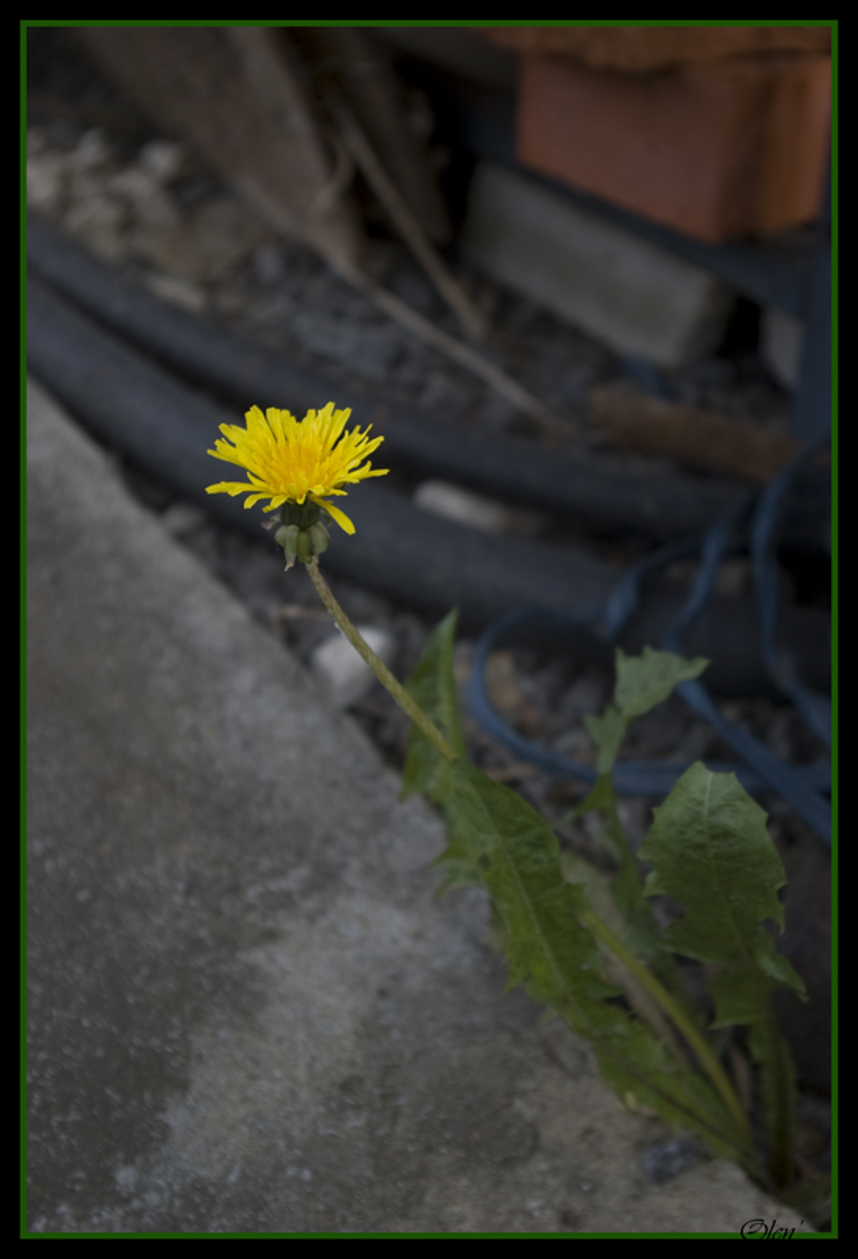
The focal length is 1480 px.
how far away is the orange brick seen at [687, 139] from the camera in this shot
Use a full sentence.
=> The z-distance from the camera to the orange brick seen at [687, 139] is 56.3cm.
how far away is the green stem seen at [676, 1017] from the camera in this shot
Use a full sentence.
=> The z-distance from the camera to the green stem seen at [676, 1017] is 34.9cm.
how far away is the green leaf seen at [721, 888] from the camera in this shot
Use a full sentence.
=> The z-distance from the camera to the green leaf seen at [721, 888] is 33.2cm.
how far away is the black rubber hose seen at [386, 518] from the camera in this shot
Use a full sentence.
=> The z-distance from the camera to the black rubber hose seen at [386, 518] is 52.9cm.
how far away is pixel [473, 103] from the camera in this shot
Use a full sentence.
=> The z-distance from the camera to pixel [473, 103] is 70.0cm.
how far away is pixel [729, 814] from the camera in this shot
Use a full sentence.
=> The z-distance from the camera to pixel [729, 814] is 32.1cm.
